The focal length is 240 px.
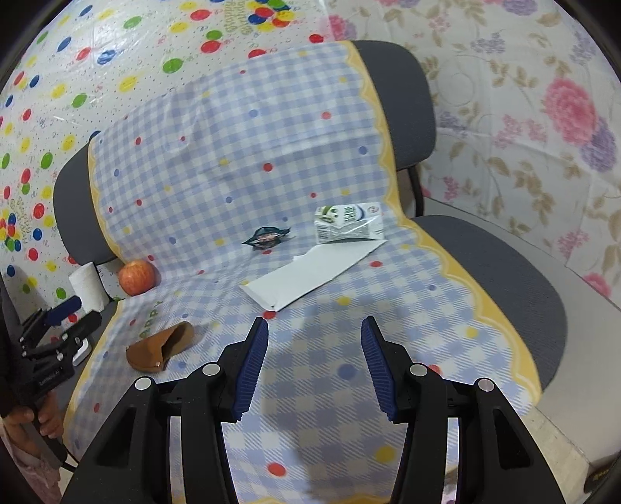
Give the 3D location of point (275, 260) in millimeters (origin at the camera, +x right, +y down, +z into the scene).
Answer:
(-56, -6, 355)

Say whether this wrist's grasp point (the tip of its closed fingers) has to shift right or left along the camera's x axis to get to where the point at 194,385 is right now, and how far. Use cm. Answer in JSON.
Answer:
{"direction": "left", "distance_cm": 4.1}

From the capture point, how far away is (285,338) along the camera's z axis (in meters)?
0.23

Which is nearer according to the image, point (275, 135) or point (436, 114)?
point (275, 135)

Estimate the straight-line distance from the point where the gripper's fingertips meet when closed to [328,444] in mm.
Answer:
97

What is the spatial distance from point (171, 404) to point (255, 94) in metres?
0.42

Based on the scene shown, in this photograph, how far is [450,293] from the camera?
0.23 meters

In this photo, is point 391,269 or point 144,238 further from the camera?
point 144,238

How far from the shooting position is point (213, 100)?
1.016 ft

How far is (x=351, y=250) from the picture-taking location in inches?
13.61

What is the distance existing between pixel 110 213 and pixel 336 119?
0.46 meters

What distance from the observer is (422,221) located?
366 mm

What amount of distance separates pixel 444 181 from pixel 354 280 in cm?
38.5

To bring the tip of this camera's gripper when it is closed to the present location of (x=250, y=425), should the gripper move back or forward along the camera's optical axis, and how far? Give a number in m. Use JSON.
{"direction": "forward", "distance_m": 0.027}

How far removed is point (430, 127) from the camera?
1.111ft

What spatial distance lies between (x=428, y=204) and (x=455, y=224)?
257 mm

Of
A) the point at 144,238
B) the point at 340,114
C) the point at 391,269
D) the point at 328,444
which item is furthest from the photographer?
the point at 144,238

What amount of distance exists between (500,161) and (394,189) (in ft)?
0.76

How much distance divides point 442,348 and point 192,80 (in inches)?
21.28

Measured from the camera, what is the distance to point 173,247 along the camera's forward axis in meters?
0.40

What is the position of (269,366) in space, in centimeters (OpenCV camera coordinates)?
(-4.0, 9.3, 20.2)

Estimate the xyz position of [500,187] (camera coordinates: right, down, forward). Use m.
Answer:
(0.368, -0.152, 0.345)

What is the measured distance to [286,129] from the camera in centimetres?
34.0

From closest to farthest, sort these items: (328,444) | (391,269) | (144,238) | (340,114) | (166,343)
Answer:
(328,444) → (166,343) → (391,269) → (340,114) → (144,238)

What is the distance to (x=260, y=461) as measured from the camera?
0.450 ft

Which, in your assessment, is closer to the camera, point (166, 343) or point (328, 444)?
point (328, 444)

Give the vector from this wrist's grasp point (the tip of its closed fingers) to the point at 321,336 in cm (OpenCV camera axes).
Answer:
(0.7, 3.4, 9.5)
